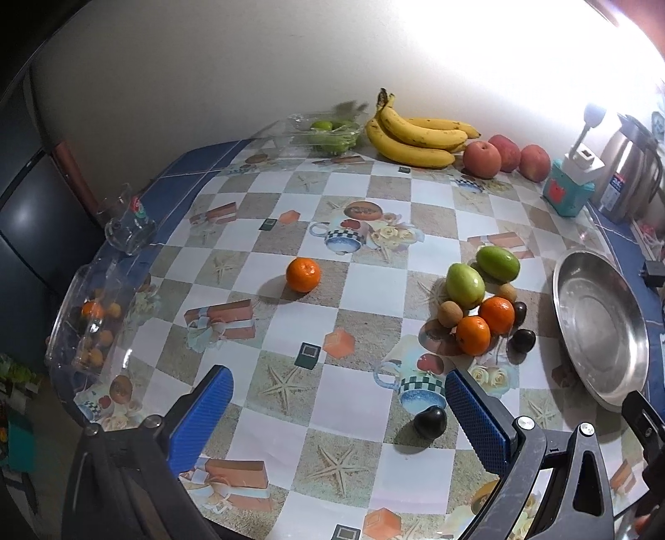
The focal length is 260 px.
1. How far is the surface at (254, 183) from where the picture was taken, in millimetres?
Somewhere near 406 mm.
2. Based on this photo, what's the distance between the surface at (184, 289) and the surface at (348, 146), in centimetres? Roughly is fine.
It's about 37 cm.
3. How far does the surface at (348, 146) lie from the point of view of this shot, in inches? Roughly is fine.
About 17 in from the camera.
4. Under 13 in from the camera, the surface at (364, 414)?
Yes.
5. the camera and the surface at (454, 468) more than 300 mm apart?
No.
